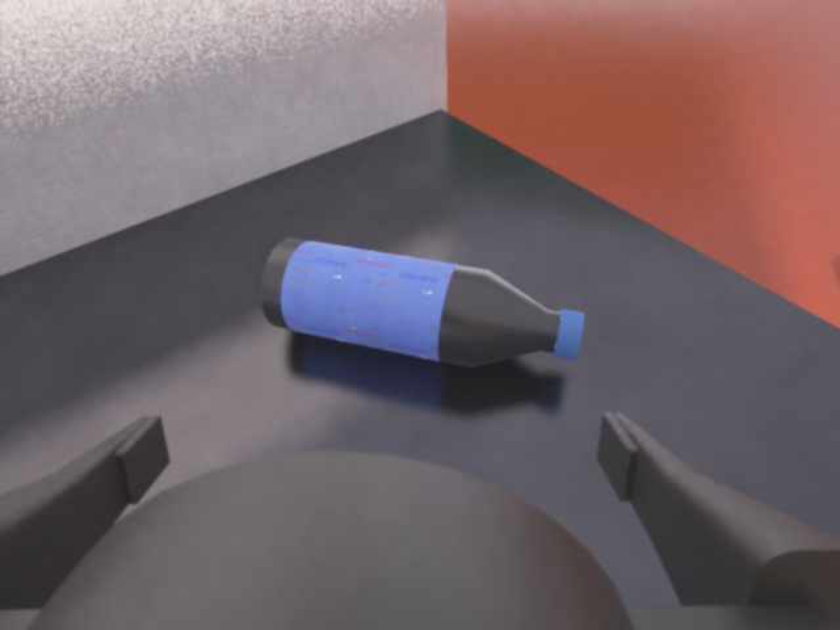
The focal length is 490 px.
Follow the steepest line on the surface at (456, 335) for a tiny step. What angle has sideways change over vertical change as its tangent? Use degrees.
25
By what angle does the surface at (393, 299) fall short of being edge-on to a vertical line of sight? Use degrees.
51
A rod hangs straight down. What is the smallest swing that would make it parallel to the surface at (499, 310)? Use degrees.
55
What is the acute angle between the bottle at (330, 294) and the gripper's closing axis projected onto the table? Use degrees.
17
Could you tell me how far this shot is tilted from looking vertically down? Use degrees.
43
